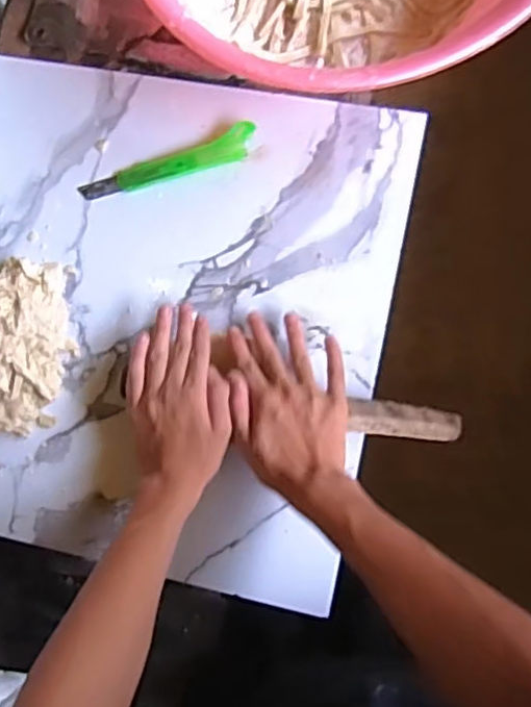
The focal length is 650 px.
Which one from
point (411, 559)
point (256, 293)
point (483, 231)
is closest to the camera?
point (411, 559)

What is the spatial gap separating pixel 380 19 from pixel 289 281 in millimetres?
285

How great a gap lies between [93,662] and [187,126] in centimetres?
51.0

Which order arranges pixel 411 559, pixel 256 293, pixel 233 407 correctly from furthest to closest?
pixel 256 293 → pixel 233 407 → pixel 411 559

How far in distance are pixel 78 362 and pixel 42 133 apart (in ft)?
0.811

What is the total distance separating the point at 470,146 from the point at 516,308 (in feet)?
1.200

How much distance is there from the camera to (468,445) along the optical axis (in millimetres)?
1568

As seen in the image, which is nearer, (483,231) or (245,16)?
(245,16)

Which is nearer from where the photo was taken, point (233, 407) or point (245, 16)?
point (233, 407)

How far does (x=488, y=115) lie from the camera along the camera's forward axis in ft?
4.921

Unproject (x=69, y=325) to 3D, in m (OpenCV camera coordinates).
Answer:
(-0.201, -0.028, 0.636)

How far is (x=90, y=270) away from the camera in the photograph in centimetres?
64.9

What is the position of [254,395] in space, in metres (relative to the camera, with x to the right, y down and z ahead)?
(-0.015, 0.038, 0.591)

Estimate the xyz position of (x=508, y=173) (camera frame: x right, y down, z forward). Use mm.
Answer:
(504, -388, 1545)

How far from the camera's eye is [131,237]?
65.4 cm

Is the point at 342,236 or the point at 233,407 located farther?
the point at 342,236

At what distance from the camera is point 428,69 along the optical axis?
1.906ft

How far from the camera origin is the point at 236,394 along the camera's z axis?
0.589 meters

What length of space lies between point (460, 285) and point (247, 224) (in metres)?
0.966

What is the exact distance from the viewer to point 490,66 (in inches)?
57.96

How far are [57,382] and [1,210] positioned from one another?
0.632ft

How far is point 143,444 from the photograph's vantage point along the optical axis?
1.896 ft

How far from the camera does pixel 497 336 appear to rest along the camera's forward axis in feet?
5.084
